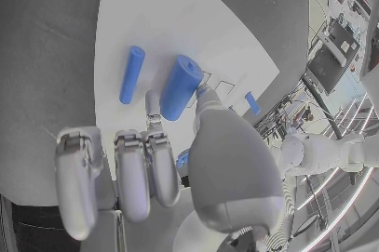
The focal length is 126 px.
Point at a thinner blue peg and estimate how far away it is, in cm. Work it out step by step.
Position in the image: (131, 73)
Edge pixels: (126, 103), (138, 47)
Size in pixels = √((138 - 126)² + (103 - 47)²) = 57 px
Actual size ≈ 5.0 cm
Distance from the camera = focal length × actual size / size in pixels = 126 × 5.0 / 57 = 11.1 cm
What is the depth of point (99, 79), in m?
0.107
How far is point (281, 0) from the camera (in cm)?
12.8
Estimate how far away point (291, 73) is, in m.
0.346
